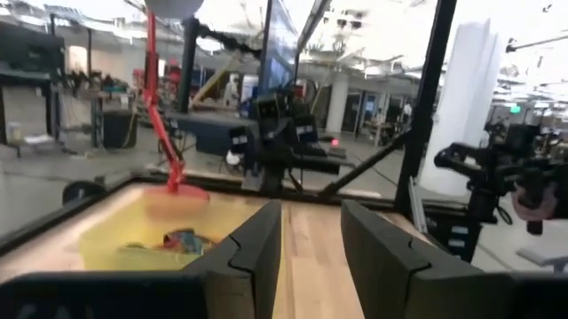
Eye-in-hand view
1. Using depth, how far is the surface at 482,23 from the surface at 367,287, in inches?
152.1 inches.
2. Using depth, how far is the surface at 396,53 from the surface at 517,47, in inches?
59.9 inches.
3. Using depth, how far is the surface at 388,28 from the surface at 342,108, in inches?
50.2 inches.
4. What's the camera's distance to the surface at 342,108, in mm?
4416 millimeters.
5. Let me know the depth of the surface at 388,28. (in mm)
4042 millimeters.
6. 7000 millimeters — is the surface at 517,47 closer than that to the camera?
Yes.
